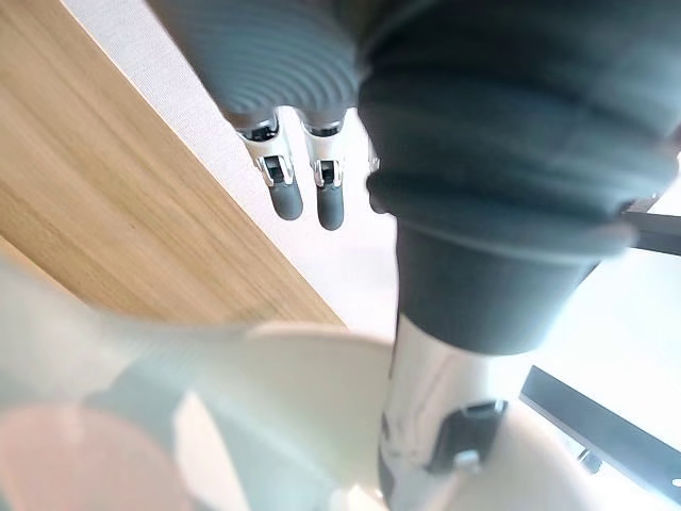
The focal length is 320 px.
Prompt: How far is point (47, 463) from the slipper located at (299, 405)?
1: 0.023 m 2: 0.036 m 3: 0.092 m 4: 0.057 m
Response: 3

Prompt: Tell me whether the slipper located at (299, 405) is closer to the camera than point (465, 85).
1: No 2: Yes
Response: 1

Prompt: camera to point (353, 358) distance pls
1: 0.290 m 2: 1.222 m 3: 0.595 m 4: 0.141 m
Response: 4

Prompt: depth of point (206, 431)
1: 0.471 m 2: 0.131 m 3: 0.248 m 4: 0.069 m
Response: 2

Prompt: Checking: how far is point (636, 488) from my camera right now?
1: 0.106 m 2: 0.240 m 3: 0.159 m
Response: 3

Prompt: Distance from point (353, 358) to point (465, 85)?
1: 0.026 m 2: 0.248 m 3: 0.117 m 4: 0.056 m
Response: 3

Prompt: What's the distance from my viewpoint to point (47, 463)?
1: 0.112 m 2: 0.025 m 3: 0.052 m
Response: 1

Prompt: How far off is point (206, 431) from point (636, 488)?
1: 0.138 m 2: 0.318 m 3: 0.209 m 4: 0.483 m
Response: 3

